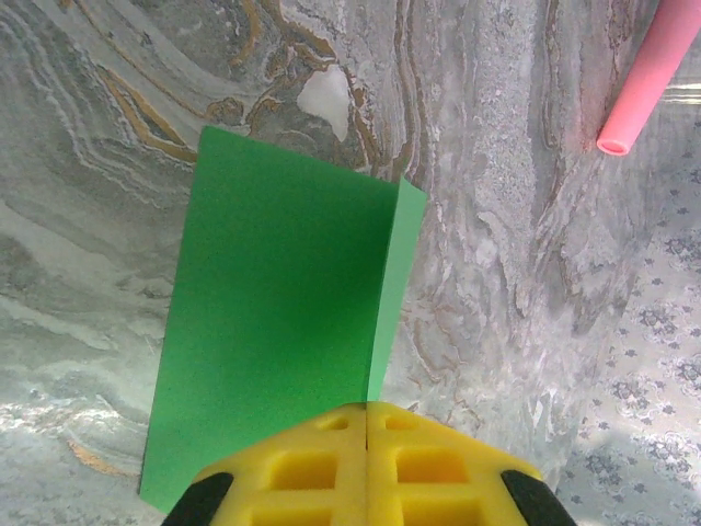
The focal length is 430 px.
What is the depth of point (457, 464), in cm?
6.7
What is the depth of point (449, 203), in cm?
18.8
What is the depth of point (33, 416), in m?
0.091
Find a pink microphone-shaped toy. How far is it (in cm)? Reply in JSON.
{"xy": [675, 24], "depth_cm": 28.9}
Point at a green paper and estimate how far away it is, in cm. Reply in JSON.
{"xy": [298, 247], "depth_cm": 10.4}
